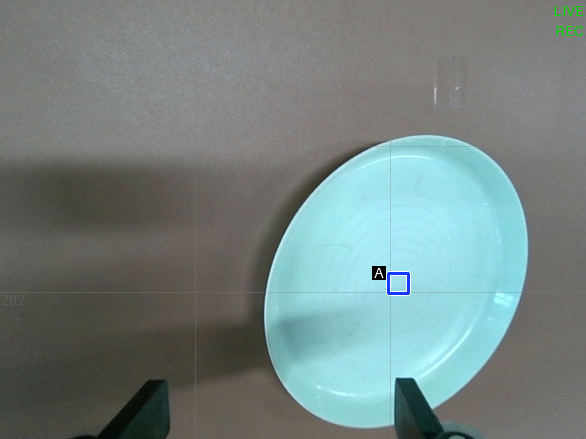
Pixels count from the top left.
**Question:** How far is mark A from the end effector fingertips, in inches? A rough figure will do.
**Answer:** 4in.

